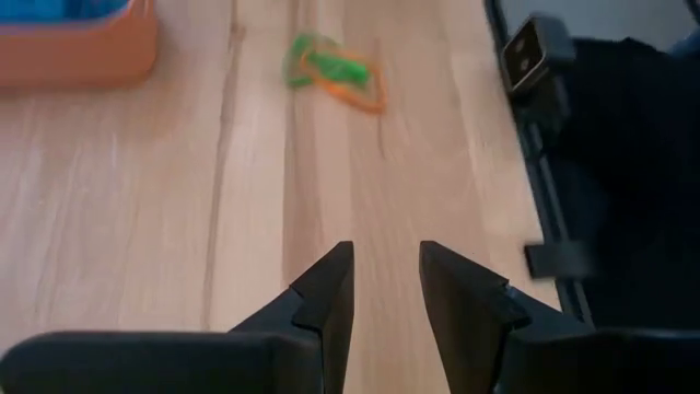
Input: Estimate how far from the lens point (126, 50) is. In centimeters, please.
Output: Point (126, 50) sits about 23.0 centimeters away.
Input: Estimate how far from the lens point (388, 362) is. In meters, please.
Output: The camera is 0.210 meters from point (388, 362).
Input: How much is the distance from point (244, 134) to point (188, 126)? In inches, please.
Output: I'd say 1.6 inches.
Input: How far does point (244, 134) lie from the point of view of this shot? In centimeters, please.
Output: The camera is 25.5 centimeters from point (244, 134).
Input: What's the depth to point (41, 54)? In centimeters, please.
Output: 21.5 centimeters.
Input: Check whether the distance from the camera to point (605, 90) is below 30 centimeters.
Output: No
